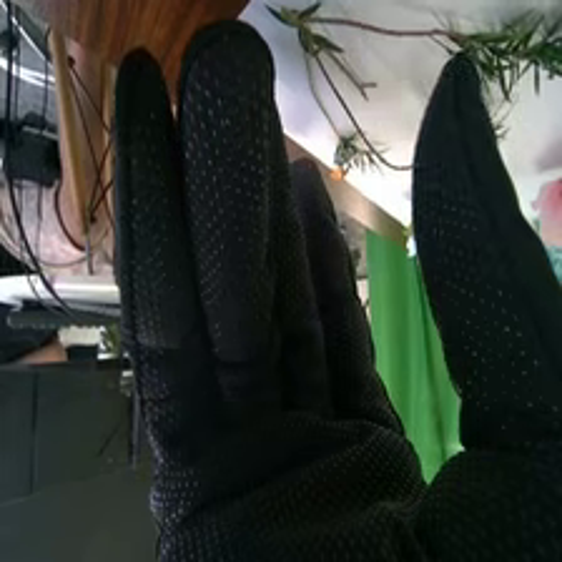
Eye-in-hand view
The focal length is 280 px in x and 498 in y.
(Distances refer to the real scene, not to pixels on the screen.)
pixel <81, 397>–pixel <402, 289> distance - 1293 mm
pixel <68, 520>–pixel <63, 485> distance - 48 mm
pixel <387, 334>–pixel <435, 342> distance - 220 mm
depth order pixel <81, 397> vs pixel <387, 334> - farther - pixel <387, 334>
